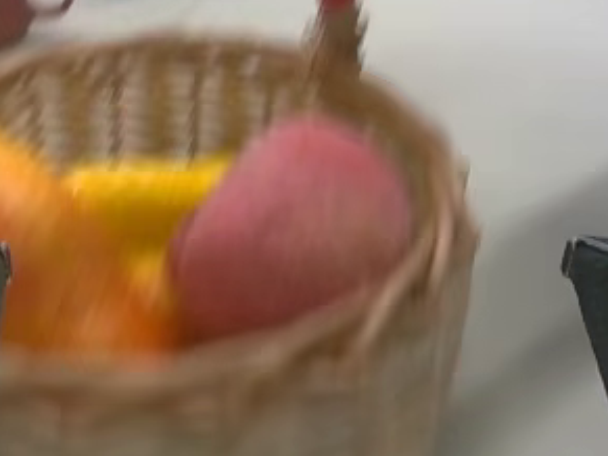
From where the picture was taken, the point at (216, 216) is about 8.1 inches away.
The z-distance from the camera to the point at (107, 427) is 6.9 inches.
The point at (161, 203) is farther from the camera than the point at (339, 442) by 2.6 inches.
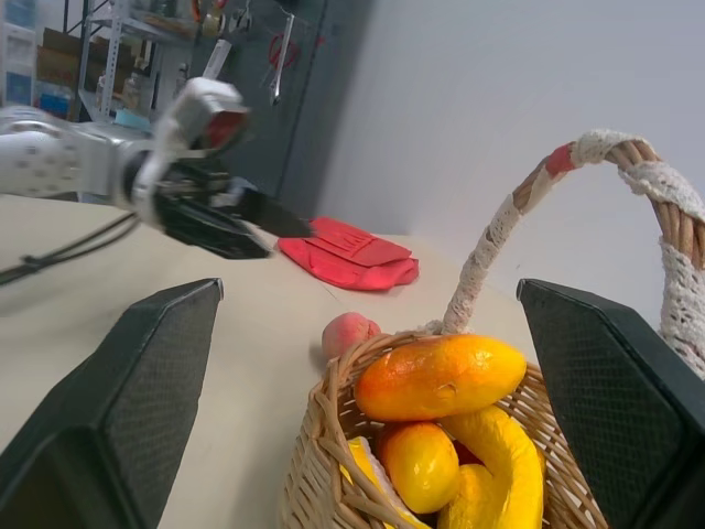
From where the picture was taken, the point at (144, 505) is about 2.5 inches away.
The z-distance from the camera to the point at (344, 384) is 10.3 inches.
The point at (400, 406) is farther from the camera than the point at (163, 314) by 7.2 inches.
